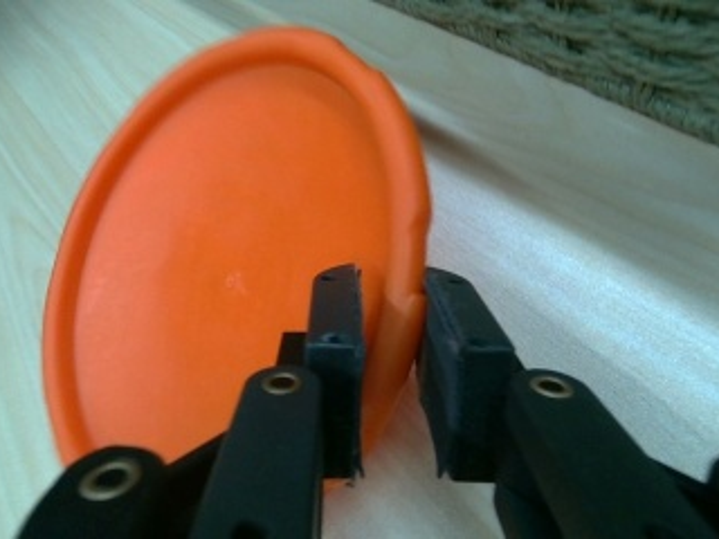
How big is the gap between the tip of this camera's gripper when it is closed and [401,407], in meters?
0.036

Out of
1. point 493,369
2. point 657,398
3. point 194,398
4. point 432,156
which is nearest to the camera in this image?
point 493,369

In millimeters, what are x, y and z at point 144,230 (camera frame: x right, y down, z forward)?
(-78, -14, 174)

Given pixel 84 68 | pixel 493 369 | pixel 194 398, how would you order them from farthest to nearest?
pixel 84 68 > pixel 194 398 > pixel 493 369

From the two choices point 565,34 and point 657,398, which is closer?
point 657,398

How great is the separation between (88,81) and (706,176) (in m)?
0.276

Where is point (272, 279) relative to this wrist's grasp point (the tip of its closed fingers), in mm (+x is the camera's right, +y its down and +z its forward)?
(-29, -4, 27)

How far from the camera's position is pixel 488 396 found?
2.86 inches

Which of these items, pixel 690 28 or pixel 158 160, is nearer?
pixel 690 28

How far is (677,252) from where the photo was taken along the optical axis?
126 mm

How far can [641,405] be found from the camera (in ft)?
0.376

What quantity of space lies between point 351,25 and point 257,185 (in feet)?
0.299

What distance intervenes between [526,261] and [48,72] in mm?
285

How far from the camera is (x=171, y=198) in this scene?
0.173 metres

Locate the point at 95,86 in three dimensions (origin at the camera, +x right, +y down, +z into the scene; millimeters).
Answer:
(-138, -96, 249)

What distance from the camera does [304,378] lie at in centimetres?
7.0

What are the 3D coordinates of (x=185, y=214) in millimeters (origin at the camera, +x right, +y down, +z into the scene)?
(-61, -19, 169)

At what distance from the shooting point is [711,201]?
12.9 centimetres

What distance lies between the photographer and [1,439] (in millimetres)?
170

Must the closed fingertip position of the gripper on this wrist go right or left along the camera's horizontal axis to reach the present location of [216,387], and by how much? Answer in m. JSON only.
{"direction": "left", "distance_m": 0.043}

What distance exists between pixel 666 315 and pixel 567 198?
0.040 metres

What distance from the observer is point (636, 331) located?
0.398ft

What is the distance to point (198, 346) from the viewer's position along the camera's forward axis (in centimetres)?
14.5

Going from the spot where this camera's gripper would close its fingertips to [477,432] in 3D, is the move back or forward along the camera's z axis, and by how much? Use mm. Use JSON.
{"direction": "back", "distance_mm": 39}

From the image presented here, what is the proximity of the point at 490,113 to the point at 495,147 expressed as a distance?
0.014 m

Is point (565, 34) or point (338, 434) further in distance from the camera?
point (565, 34)

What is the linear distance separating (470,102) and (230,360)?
0.376 feet
